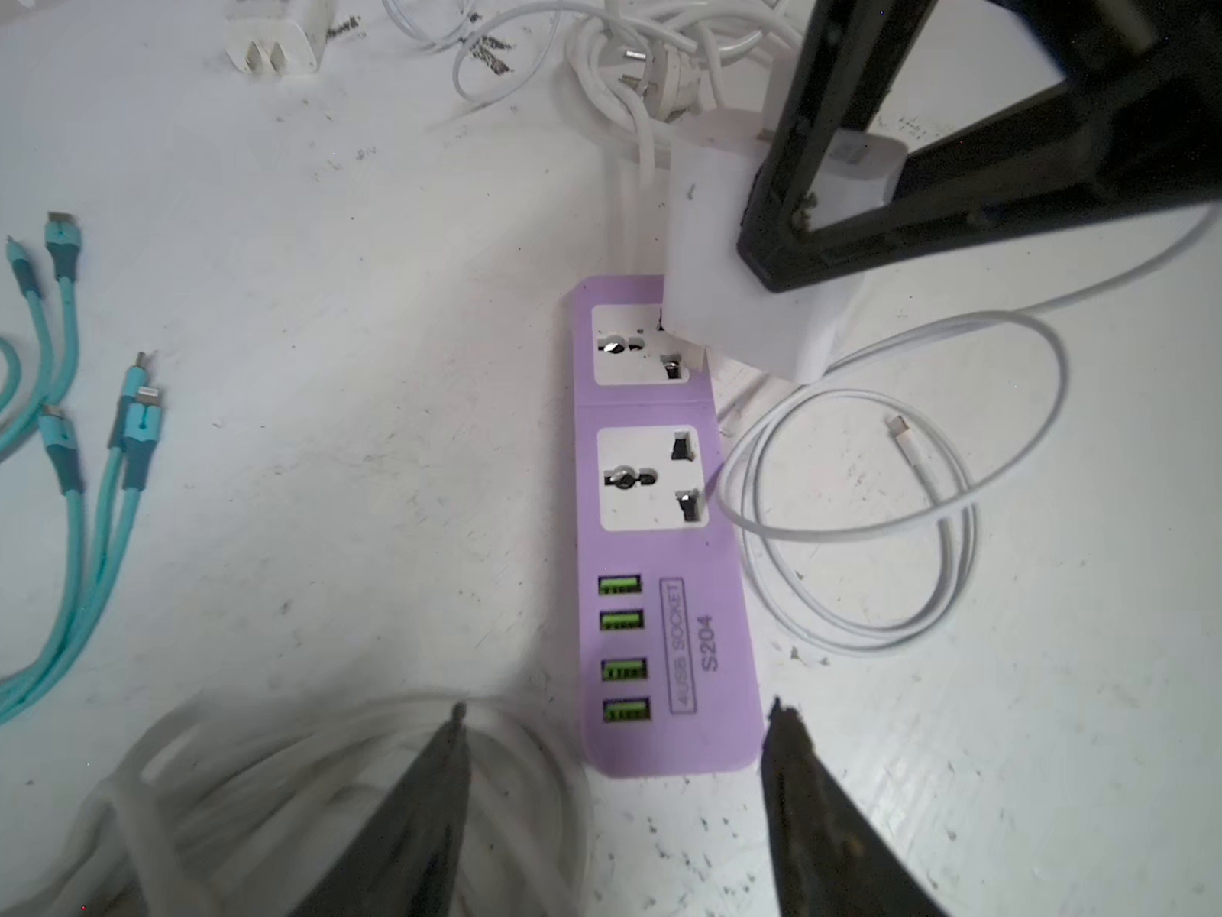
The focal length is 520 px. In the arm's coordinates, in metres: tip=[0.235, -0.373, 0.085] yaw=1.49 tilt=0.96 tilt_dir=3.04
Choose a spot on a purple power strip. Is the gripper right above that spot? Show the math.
Purple power strip: at (677, 717)
Spot straight below the gripper: (601, 744)
Error right in the image ≈ 0.020 m
Error up in the image ≈ 0.007 m
Image right, in the arm's axes = (cos(yaw), sin(yaw)) = (cos(1.49), sin(1.49)) = (0.081, 0.997)
Image up, in the arm's axes = (-sin(yaw), cos(yaw)) = (-0.997, 0.081)
Move = error right * image right + error up * image up = 0.020 * (0.081, 0.997) + 0.007 * (-0.997, 0.081) = (-0.005, 0.021) m
Goal = tip + move = (0.235, -0.373) + (-0.005, 0.021) = (0.230, -0.352) m
Distance to move = sqrt((-0.005)^2 + 0.021^2) = 0.022 m
Lined up (within 0.02 m)? 0.022 >= 0.02, so no
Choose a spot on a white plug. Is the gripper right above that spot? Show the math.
White plug: at (275, 33)
Spot straight below the gripper: (601, 744)
Error right in the image ≈ -0.178 m
Error up in the image ≈ 0.323 m
Image right, in the arm's axes = (cos(yaw), sin(yaw)) = (cos(1.49), sin(1.49)) = (0.081, 0.997)
Image up, in the arm's axes = (-sin(yaw), cos(yaw)) = (-0.997, 0.081)
Move = error right * image right + error up * image up = -0.178 * (0.081, 0.997) + 0.323 * (-0.997, 0.081) = (-0.336, -0.151) m
Goal = tip + move = (0.235, -0.373) + (-0.336, -0.151) = (-0.101, -0.524) m
Distance to move = sqrt((-0.336)^2 + (-0.151)^2) = 0.368 m
Lined up (within 0.02 m)? 0.368 >= 0.02, so no
